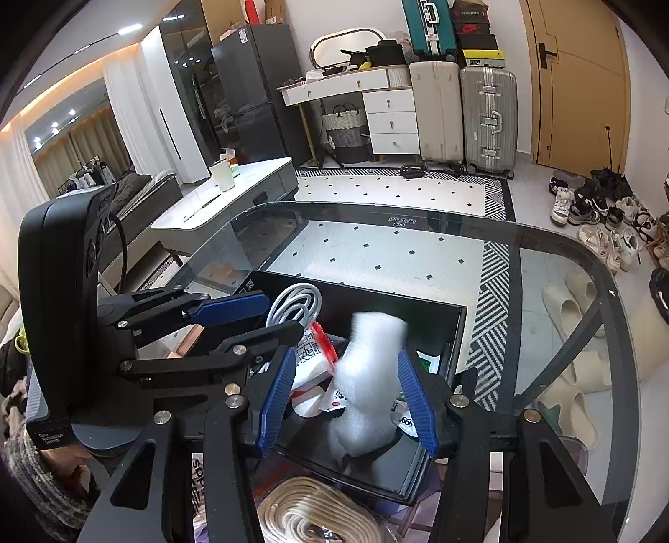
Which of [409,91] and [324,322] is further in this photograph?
[409,91]

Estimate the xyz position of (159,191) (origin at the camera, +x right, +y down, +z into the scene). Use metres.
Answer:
(-1.295, -0.674, 1.326)

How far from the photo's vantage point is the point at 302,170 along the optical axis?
1946mm

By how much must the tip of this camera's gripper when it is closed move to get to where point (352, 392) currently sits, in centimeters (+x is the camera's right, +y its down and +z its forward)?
(0.2, 2.4, 1.2)

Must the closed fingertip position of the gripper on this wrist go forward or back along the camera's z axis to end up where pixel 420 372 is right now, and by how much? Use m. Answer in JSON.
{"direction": "back", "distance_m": 0.035}

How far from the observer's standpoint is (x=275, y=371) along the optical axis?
0.092 m

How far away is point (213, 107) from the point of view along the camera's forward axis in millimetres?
1818

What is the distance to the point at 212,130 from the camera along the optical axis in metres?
2.031

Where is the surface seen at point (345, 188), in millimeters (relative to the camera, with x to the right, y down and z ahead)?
(-11, -627, 1510)

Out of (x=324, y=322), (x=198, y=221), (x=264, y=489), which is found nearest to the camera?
(x=264, y=489)

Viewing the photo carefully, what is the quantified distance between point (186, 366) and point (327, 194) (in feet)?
5.020

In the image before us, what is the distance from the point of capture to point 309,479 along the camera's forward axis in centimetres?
13.9

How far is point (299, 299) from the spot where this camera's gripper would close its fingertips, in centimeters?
6.9

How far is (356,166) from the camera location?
1.766 m

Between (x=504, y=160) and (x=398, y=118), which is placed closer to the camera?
(x=504, y=160)

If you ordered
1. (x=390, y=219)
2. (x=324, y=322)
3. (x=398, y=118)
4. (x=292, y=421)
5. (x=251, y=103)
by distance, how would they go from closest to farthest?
(x=292, y=421) < (x=324, y=322) < (x=390, y=219) < (x=398, y=118) < (x=251, y=103)

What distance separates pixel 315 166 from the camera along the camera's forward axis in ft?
6.452

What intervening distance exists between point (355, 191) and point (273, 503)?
1.520m

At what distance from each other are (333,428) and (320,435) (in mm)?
11

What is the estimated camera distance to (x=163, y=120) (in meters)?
2.031

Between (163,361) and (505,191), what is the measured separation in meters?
1.607

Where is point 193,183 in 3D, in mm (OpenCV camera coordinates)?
(-2021, -1398, 2735)

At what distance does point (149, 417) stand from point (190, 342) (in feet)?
0.752

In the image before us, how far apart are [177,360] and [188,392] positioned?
0.067ft

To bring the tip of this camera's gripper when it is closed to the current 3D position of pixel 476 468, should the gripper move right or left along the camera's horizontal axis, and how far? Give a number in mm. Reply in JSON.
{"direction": "right", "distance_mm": 32}

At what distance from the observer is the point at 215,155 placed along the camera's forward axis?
7.468 feet

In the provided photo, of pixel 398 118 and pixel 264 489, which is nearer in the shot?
pixel 264 489
